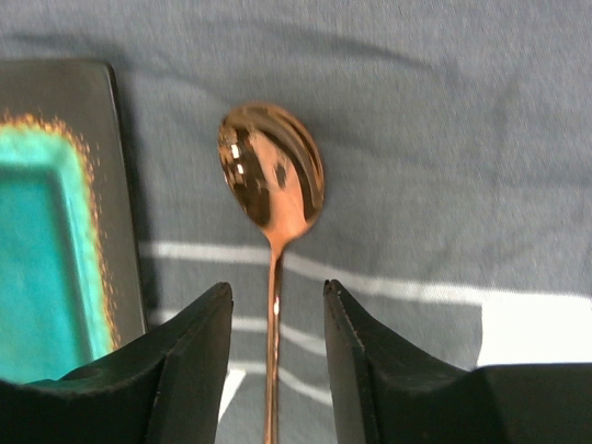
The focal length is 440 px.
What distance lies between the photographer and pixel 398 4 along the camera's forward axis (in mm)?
126

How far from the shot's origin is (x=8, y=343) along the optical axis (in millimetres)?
214

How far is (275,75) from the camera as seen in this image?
139mm

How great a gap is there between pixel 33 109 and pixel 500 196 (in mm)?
169

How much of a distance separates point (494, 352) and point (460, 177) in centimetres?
6.2

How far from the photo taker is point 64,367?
0.21 metres

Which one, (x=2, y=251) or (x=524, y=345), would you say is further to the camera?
(x=2, y=251)

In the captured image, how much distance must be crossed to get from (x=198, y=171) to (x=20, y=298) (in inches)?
4.71

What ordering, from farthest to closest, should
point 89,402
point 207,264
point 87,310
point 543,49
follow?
point 87,310, point 207,264, point 543,49, point 89,402

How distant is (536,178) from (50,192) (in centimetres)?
18.2

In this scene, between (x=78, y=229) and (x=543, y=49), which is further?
(x=78, y=229)

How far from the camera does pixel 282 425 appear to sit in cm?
18.3

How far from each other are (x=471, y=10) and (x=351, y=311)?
92 millimetres

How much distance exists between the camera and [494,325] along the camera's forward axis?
14.6cm

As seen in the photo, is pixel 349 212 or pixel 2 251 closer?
pixel 349 212

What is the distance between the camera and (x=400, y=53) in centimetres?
13.0

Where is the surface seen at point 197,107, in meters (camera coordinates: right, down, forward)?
(-0.034, -0.039, 0.149)

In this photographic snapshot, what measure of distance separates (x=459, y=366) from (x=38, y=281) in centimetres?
18.3

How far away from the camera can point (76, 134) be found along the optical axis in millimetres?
161

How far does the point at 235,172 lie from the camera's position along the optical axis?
14.3cm

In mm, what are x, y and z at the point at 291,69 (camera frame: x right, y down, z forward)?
(-2, -48, 137)

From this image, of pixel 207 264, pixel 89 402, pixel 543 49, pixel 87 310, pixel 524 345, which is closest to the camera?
pixel 89 402

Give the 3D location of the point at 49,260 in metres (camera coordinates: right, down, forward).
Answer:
(-0.109, 0.017, 0.190)
